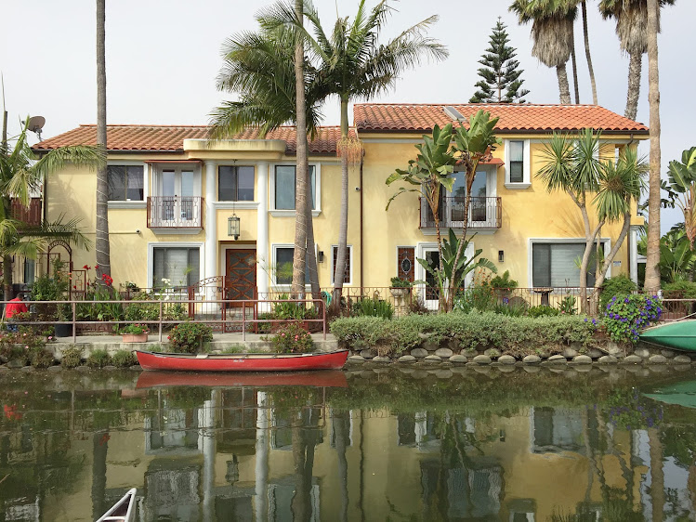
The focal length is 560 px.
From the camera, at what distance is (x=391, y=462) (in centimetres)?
795

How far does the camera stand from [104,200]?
57.2ft

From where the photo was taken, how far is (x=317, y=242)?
66.4ft

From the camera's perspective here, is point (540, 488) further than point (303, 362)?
No

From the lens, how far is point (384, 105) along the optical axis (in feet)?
77.7

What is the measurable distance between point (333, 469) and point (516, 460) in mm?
2649

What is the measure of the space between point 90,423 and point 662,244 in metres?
20.3

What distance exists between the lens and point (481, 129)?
1651 centimetres

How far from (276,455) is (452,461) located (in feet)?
8.39

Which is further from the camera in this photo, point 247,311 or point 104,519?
point 247,311

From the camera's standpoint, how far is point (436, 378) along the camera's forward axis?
13.7 meters

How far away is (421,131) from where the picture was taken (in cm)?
1967

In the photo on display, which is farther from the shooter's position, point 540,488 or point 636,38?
point 636,38

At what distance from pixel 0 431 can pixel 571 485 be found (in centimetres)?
900

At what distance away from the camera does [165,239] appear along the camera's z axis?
1999cm

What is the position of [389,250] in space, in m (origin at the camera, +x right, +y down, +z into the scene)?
(1.50, -0.38, 19.98)

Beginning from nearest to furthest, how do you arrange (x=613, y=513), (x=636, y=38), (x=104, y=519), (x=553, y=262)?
(x=104, y=519), (x=613, y=513), (x=553, y=262), (x=636, y=38)

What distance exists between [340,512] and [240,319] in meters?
11.0

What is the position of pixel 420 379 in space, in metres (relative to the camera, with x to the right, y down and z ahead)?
(1.77, 2.89, 13.60)

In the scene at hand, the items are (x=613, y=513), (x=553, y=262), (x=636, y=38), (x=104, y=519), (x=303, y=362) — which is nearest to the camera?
(x=104, y=519)

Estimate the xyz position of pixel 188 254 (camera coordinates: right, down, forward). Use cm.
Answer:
(-577, -22, 2013)

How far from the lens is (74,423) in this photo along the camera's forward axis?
9.93m

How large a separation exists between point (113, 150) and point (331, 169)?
7657 millimetres
